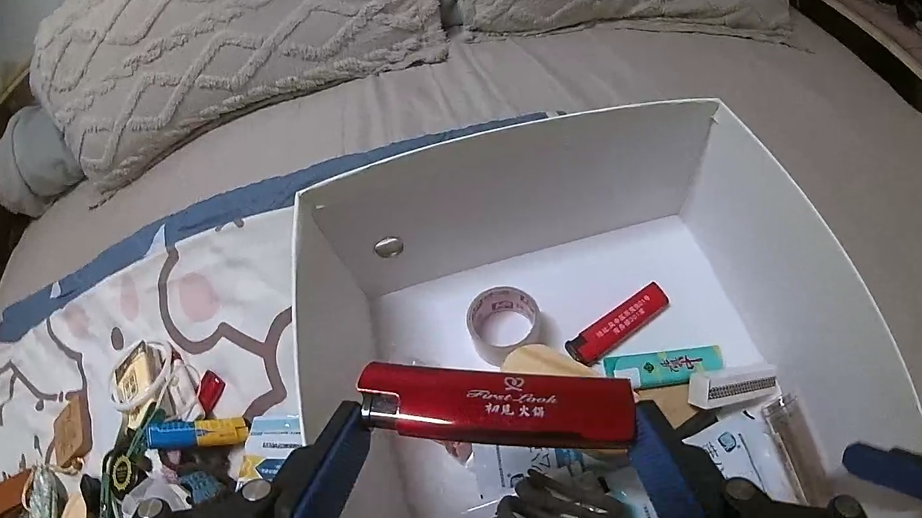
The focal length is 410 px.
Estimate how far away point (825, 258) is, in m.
0.161
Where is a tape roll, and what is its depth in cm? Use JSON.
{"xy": [504, 315], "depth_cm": 25.8}
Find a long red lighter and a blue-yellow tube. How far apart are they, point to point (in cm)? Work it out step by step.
Long red lighter: pixel (499, 406), depth ≈ 10.7 cm
Blue-yellow tube: pixel (198, 432), depth ≈ 21.2 cm
Gap across the image ≈ 21.1 cm
Depth gap = 21.2 − 10.7 = 10.5 cm
Distance = √(gap across the image² + depth gap²) = √(21.1² + 10.5²) = 23.6 cm
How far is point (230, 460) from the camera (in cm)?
22.0
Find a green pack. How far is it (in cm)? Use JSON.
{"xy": [664, 366], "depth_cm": 23.0}
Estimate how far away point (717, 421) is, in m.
0.199
